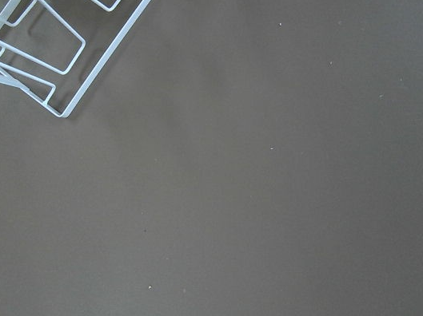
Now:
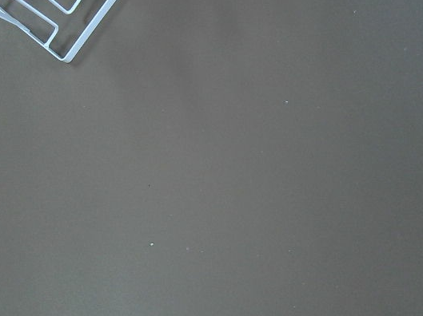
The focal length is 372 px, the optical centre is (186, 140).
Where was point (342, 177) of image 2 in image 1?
[328, 219]
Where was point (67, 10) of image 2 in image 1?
[62, 71]
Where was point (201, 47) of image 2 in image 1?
[188, 100]
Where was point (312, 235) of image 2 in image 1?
[302, 275]
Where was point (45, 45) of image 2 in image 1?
[44, 103]
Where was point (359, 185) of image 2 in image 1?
[344, 226]
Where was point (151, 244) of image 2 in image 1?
[149, 287]
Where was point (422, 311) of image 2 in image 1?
out of view
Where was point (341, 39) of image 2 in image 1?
[319, 88]
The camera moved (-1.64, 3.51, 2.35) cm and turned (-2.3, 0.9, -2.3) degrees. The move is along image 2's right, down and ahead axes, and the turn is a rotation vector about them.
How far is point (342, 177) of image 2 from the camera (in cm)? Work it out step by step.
Match in image 1: (328, 219)
Lens distortion: small
With the camera's turn undone = (328, 219) rotated by (2.3, -0.9, 2.3) degrees = (317, 209)
Shift in y = 209 − 177 = 32 px
Pixels from centre = 209 − 140 = 69 px
Depth = (focal length × move down − pixels from centre × move ahead) / shift = (372 × 3.51 − 69 × 2.35) / 32 = (1305.72 − 162.15) / 32 = 1143.57 / 32 = 35.7 cm
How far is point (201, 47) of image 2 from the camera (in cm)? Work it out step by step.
Match in image 1: (188, 100)
Lens distortion: small
With the camera's turn undone = (188, 100) rotated by (2.3, -0.9, 2.3) degrees = (184, 85)
Shift in y = 85 − 47 = 38 px
Pixels from centre = 85 − 140 = -55 px
Depth = (focal length × move down − pixels from centre × move ahead) / shift = (372 × 3.51 − (-55) × 2.35) / 38 = (1305.72 − (-129.25)) / 38 = 1434.97 / 38 = 37.8 cm
